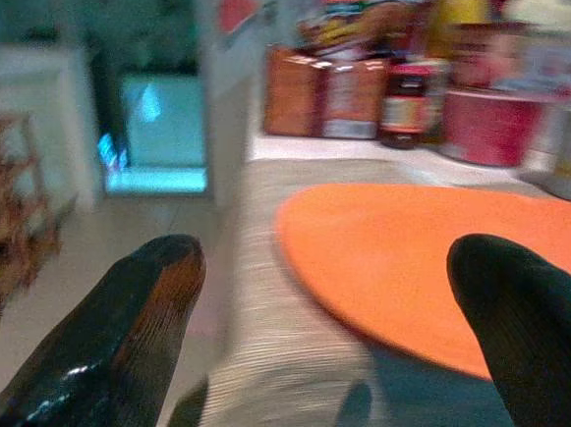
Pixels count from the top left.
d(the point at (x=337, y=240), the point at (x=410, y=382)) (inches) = 3.8
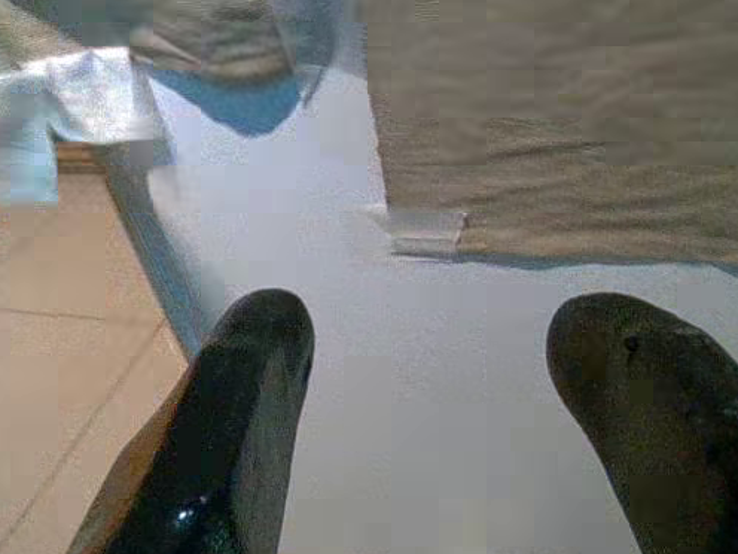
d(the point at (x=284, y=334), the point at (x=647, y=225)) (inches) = 10.4
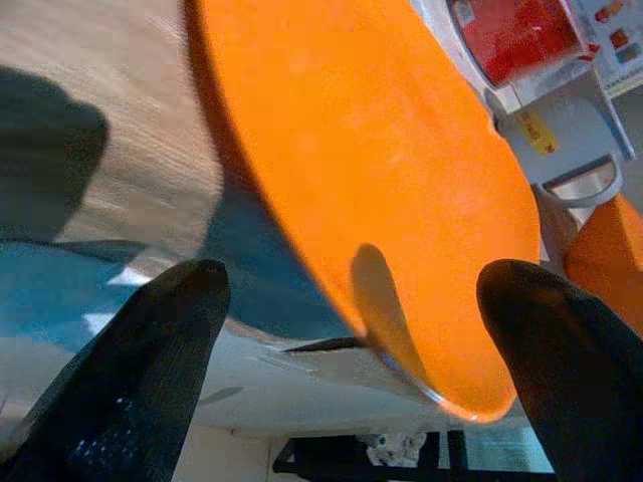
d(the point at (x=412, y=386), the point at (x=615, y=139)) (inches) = 11.6
